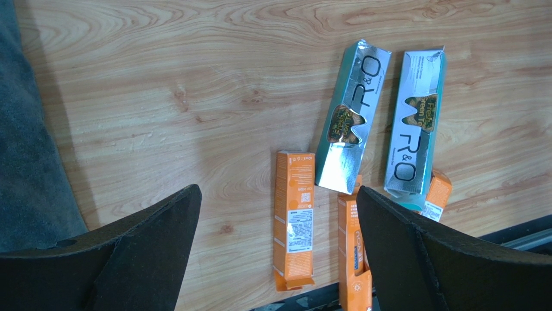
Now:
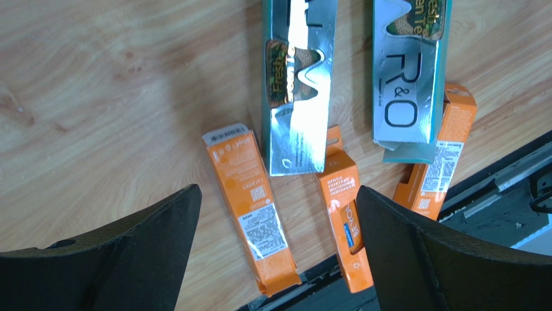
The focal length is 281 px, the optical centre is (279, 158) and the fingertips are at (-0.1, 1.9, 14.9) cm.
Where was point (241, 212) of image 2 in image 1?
[291, 207]
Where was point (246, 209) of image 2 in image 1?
[295, 206]
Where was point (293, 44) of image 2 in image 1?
[352, 110]
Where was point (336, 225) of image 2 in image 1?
[349, 245]
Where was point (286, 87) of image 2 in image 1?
[342, 132]
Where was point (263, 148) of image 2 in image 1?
[315, 169]
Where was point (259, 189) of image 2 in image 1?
[307, 195]
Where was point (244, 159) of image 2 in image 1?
[305, 169]
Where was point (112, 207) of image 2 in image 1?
[201, 182]
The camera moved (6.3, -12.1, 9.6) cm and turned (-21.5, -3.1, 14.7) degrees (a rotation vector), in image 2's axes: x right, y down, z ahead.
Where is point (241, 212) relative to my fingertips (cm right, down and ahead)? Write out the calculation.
Same point in image 1: (291, 207)
Lens distortion: small
With the camera's turn undone = (291, 207) rotated by (21.5, 3.1, -14.7) degrees = (305, 95)
Parallax in y = 95 − 212 = -117 px
Pixels from centre = 95 − 158 = -63 px
Depth = (focal length × move down − pixels from centre × move ahead) ÷ parallax = (281 × (-12.1) − (-63) × 9.6) ÷ (-117) = (-3400.1 − (-604.8)) ÷ (-117) = -2795.3 ÷ (-117) = 23.9 cm
Right of the camera = (x − centre x) × depth ÷ focal length = (241 − 279) × 23.9 ÷ 281 = -3.2 cm
Down from the camera = (y − centre y) × depth ÷ focal length = (212 − 158) × 23.9 ÷ 281 = 4.6 cm
From the fingertips = (right, down, depth) − fingertips = (-3.2, 4.6, 23.9) − (-0.1, 1.9, 14.9) = (-3.1, 2.7, 9.0) cm
Between the fingers? no
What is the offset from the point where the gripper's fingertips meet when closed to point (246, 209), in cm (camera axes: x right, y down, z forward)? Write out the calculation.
Same point in image 1: (295, 206)
Lens distortion: small
With the camera's turn undone = (295, 206) rotated by (21.5, 3.1, -14.7) degrees = (309, 93)
Parallax in y = 93 − 209 = -116 px
Pixels from centre = 93 − 158 = -65 px
Depth = (focal length × move down − pixels from centre × move ahead) ÷ parallax = (281 × (-12.1) − (-65) × 9.6) ÷ (-116) = (-3400.1 − (-624)) ÷ (-116) = -2776.1 ÷ (-116) = 23.9 cm
Right of the camera = (x − centre x) × depth ÷ focal length = (246 − 279) × 23.9 ÷ 281 = -2.8 cm
Down from the camera = (y − centre y) × depth ÷ focal length = (209 − 158) × 23.9 ÷ 281 = 4.3 cm
From the fingertips = (right, down, depth) − fingertips = (-2.8, 4.3, 23.9) − (-0.1, 1.9, 14.9) = (-2.7, 2.4, 9.0) cm
Between the fingers? no
